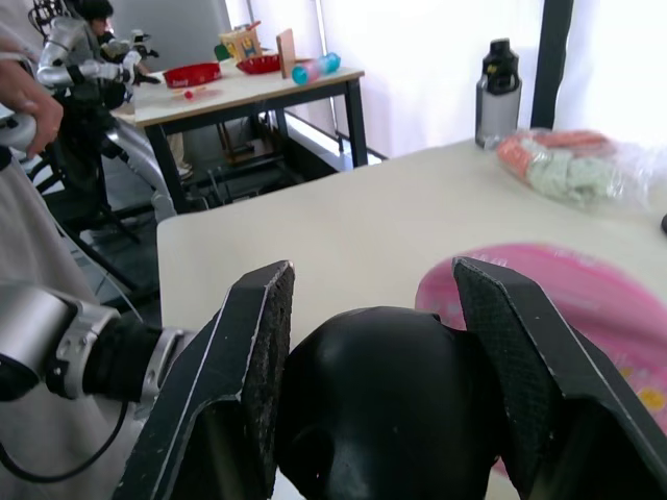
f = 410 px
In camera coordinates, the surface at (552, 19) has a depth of 85.6 cm.
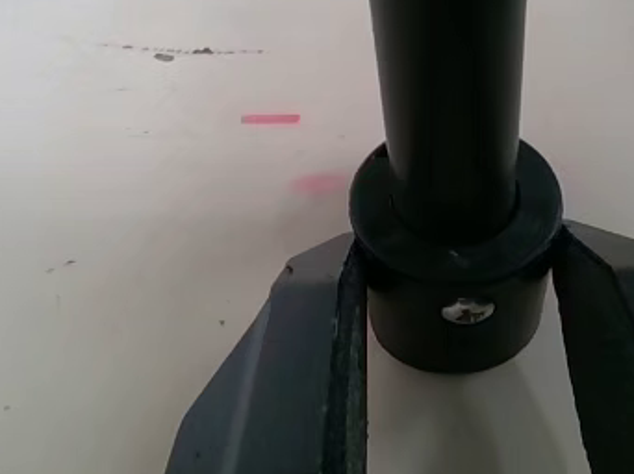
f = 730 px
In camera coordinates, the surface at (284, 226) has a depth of 12.3 cm.
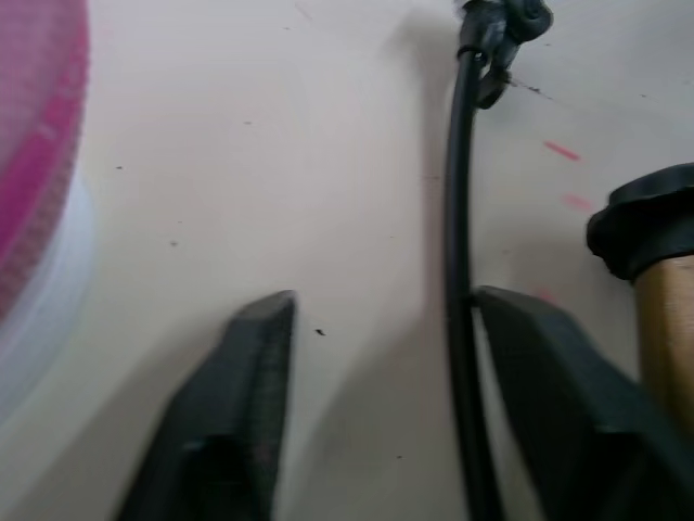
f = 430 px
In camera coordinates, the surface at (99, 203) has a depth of 10.9 cm.
